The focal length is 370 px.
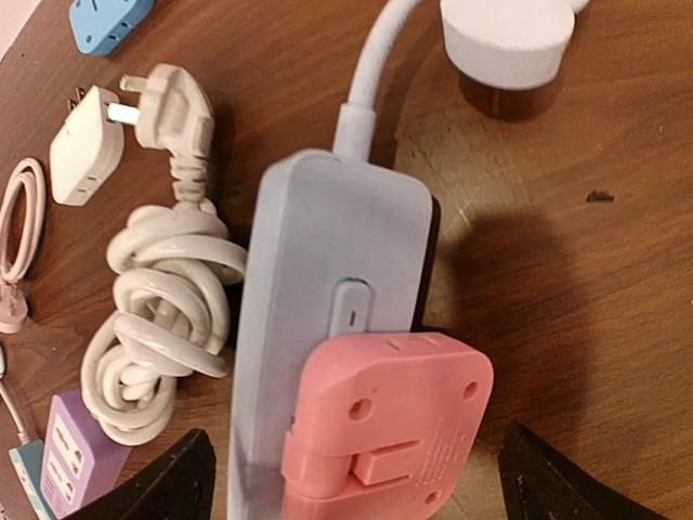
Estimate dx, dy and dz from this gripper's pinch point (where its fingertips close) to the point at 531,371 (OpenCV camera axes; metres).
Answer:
(0.056, -0.018, 0.013)

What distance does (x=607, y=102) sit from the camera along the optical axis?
9.5 cm

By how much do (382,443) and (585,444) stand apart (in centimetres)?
7.9

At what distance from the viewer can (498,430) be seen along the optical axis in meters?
0.108

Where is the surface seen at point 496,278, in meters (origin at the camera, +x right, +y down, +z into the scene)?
(0.045, 0.007, 0.109)

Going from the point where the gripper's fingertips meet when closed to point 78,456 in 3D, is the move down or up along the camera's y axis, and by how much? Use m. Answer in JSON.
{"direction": "down", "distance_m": 0.061}

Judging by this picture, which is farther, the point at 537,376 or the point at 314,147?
the point at 314,147

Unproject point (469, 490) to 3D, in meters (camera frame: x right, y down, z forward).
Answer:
(0.043, 0.084, 0.111)

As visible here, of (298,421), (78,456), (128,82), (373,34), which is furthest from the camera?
(78,456)

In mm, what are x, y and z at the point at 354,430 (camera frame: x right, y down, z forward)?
(1, 36, 71)

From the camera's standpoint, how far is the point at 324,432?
0.069 m

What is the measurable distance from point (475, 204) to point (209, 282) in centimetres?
9.0

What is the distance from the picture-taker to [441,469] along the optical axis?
87 mm

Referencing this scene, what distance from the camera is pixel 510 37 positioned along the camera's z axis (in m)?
0.072

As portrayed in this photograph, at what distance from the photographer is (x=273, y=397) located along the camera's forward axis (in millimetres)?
80

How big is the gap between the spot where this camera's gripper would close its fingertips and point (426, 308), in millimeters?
51

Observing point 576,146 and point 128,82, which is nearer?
point 576,146

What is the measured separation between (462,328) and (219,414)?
0.365 feet

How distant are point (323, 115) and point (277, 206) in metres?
0.066

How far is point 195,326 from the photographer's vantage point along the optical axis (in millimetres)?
116

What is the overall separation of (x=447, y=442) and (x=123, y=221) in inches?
7.14

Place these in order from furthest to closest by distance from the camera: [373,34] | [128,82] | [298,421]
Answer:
[128,82] > [373,34] > [298,421]

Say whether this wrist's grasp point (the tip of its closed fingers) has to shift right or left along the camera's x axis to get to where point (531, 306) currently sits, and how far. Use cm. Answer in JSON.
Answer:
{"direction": "right", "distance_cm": 5.5}

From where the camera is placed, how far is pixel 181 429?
0.513 ft

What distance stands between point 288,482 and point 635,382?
111 mm

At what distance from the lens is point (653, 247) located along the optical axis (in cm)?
9.1
